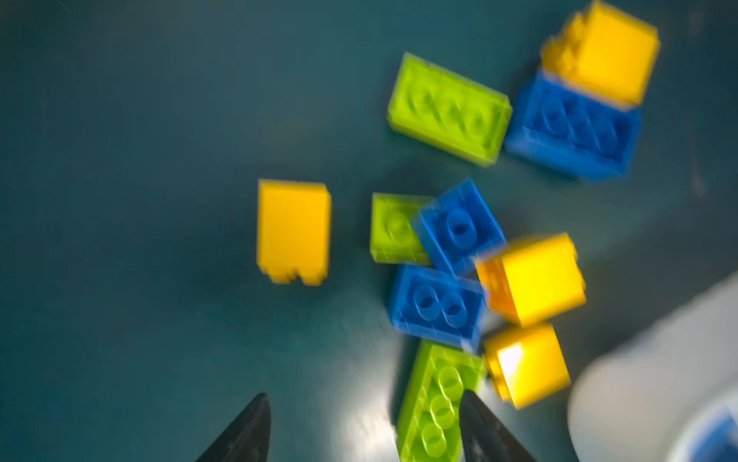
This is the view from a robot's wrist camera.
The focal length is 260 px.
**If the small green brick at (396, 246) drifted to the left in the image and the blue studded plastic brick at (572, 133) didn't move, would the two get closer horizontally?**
no

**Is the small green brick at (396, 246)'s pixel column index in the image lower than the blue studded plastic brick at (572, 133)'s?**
yes

